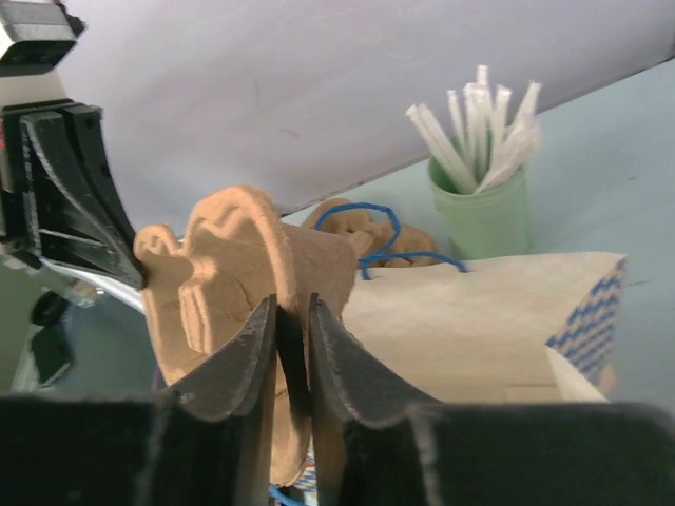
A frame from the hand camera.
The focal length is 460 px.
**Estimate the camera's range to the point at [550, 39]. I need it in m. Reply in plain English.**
The camera is separated from the point at [550, 39] by 0.71 metres.

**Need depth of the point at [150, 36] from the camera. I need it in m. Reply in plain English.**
In this image, the depth of the point at [150, 36] is roughly 0.61 metres.

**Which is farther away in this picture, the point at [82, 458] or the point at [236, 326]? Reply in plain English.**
For the point at [82, 458] versus the point at [236, 326], the deeper object is the point at [236, 326].

